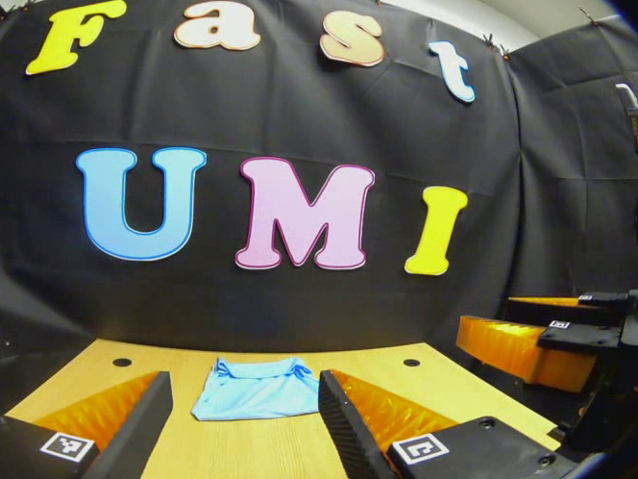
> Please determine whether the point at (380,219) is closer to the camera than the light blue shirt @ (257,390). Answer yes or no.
No
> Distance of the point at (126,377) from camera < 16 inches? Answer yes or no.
No
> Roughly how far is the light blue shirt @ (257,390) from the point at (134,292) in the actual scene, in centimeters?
43.3 centimeters
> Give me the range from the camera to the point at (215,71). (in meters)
0.655 meters
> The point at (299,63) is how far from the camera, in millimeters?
701 millimeters
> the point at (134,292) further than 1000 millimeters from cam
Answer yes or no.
No
